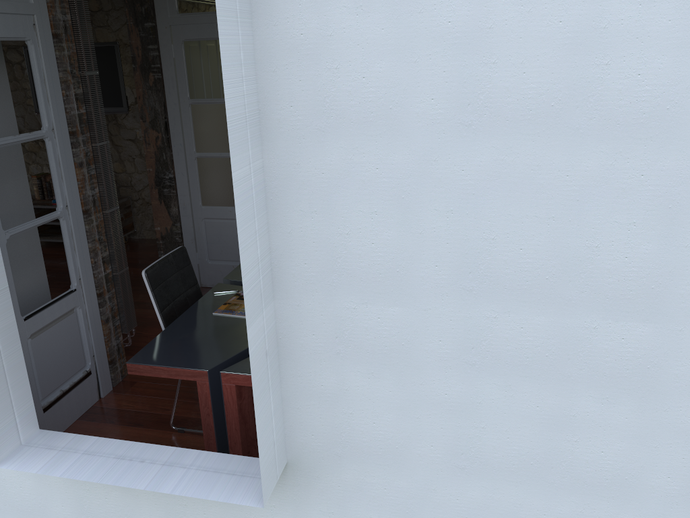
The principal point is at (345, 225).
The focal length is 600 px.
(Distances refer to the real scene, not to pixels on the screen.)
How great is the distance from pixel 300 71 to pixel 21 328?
7.37ft

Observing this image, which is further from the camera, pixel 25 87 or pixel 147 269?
pixel 25 87

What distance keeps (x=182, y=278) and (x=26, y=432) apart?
1322mm

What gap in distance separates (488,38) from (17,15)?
8.12 feet

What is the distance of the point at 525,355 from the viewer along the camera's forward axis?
1.63 meters

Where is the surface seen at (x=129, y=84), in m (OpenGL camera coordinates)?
(-2.24, 1.46, -6.20)

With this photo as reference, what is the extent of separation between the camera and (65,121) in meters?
3.20

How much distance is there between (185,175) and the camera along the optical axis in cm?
495

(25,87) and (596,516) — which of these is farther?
(25,87)

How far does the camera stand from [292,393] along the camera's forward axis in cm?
185

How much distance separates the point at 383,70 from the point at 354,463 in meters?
1.20

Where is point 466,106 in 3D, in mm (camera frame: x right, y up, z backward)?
(302, 295, -1482)

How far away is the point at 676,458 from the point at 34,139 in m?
3.04

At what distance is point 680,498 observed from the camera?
1.65 metres

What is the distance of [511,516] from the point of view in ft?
5.88

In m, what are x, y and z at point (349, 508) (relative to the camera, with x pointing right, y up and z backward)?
(0.01, -0.91, -1.93)

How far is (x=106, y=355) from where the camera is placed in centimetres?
364

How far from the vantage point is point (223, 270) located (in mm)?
5138

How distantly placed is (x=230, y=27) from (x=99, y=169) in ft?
7.70

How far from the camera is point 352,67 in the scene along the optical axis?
59.9 inches

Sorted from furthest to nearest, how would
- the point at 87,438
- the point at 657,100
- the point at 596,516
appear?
the point at 87,438 → the point at 596,516 → the point at 657,100

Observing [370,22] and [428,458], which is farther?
[428,458]

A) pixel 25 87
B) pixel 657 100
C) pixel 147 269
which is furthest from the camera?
pixel 25 87
